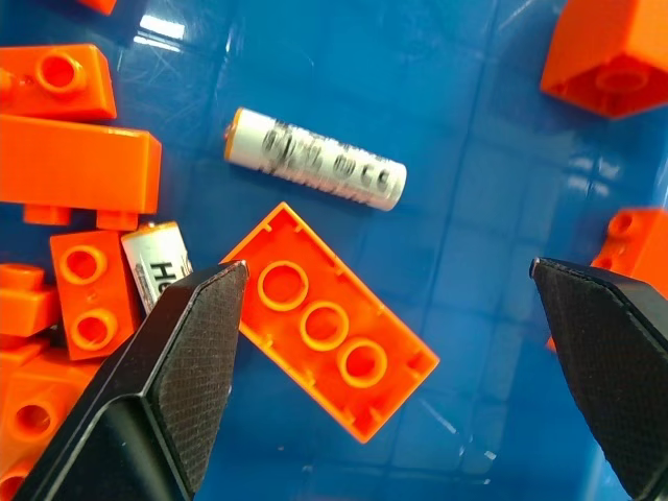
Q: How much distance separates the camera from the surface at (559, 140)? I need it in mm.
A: The distance between the lens and the surface at (559, 140) is 150 millimeters.
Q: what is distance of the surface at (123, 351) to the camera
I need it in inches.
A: In this image, the depth of the surface at (123, 351) is roughly 2.5 inches.
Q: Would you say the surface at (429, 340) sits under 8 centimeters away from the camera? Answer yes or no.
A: no
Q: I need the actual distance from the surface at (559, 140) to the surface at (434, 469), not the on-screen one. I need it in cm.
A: The vector from the surface at (559, 140) to the surface at (434, 469) has a length of 12.7 centimeters.
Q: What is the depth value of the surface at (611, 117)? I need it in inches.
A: The z-distance from the camera to the surface at (611, 117) is 6.0 inches.
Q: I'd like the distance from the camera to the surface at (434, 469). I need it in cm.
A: The surface at (434, 469) appears at a camera distance of 14.3 centimeters.
